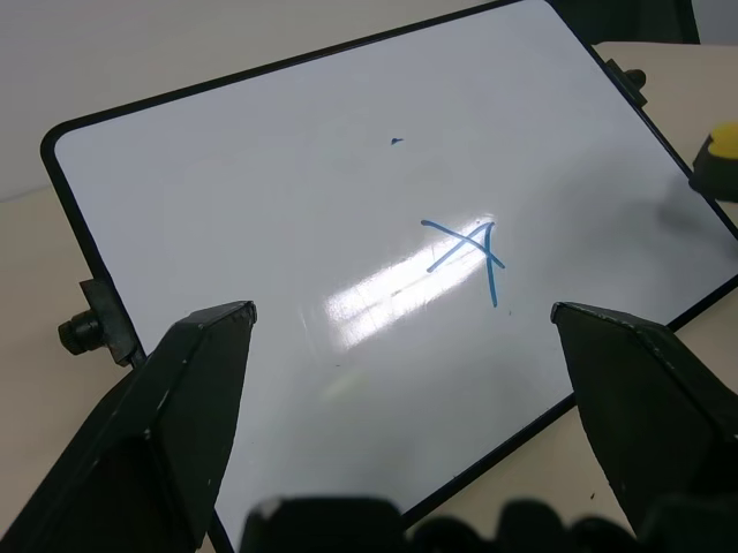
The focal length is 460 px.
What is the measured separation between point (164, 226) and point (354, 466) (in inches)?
4.67

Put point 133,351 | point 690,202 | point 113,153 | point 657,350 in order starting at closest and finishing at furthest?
1. point 657,350
2. point 133,351
3. point 113,153
4. point 690,202

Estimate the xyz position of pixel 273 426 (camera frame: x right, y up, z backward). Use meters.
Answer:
(-0.035, -0.053, -0.164)

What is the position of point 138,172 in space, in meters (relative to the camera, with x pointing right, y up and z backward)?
(-0.096, 0.045, -0.187)

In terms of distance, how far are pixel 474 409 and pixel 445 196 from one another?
9.5cm

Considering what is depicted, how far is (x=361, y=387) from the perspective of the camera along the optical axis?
17.4cm

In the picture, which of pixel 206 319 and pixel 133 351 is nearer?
pixel 206 319

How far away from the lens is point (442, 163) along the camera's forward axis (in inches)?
8.49

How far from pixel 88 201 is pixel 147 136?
3.7 cm

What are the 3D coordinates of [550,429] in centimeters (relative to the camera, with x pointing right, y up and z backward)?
(7.2, -6.0, -18.3)

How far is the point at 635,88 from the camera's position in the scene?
0.26 m

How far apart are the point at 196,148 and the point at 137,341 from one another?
0.09 metres

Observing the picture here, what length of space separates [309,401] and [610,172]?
0.19 m

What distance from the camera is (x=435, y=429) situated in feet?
0.57

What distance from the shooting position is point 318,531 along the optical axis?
0.166 ft

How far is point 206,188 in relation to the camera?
19.0 cm

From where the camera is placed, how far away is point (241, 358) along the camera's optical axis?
9.9cm

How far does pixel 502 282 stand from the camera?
20.0 cm

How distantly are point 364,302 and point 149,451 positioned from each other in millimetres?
130

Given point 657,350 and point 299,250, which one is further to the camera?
point 299,250

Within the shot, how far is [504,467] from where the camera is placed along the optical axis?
0.17 m

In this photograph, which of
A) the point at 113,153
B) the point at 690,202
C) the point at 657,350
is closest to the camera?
the point at 657,350

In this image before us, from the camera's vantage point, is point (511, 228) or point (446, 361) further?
point (511, 228)
